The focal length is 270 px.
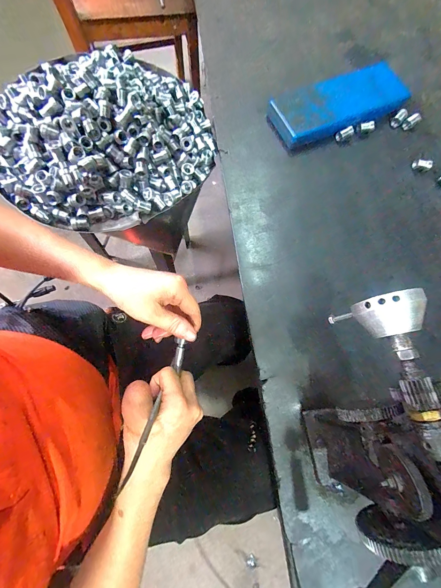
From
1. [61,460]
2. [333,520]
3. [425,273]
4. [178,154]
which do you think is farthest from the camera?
[178,154]

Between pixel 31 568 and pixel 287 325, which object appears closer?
pixel 31 568

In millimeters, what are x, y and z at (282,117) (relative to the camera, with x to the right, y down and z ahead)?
(102, -291, 443)

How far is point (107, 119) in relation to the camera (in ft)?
1.365

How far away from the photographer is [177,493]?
1.215 ft

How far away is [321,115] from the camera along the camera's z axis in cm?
44.9

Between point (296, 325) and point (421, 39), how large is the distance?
65.7 centimetres

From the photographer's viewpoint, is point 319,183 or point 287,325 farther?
point 319,183

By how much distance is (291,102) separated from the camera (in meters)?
0.448

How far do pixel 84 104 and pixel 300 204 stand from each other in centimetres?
36.3

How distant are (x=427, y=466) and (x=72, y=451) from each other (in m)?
0.325

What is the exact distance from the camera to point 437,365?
0.367 metres

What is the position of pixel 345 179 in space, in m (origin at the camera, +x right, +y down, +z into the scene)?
(0.212, -0.194, 0.453)

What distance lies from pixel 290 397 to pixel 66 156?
46.8 centimetres

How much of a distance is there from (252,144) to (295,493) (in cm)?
51.6

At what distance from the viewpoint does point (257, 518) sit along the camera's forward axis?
0.786 m

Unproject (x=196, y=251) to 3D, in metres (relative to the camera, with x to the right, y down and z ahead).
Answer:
(-0.091, -0.165, 1.031)

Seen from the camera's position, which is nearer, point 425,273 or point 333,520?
point 333,520

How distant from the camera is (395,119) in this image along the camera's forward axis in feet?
1.590

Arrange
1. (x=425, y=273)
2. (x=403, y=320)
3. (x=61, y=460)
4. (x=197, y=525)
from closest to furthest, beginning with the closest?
(x=403, y=320) < (x=61, y=460) < (x=197, y=525) < (x=425, y=273)

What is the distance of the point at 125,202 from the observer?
43.1cm

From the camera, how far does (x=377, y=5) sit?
1.830 feet

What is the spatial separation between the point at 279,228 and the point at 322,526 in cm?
38.8
